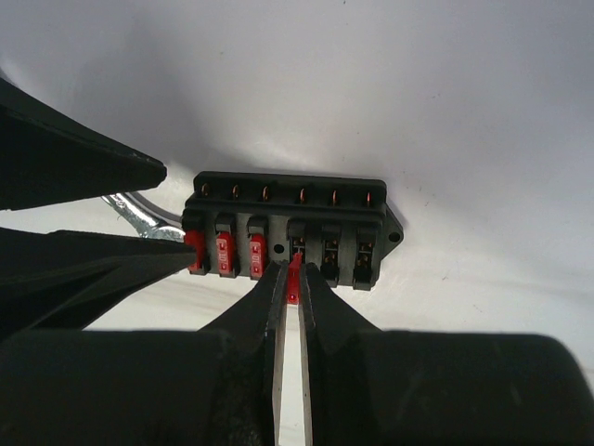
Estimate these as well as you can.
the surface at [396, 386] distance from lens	0.033 m
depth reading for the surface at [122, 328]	0.252 m
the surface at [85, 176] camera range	0.156 m
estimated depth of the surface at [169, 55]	0.164 m
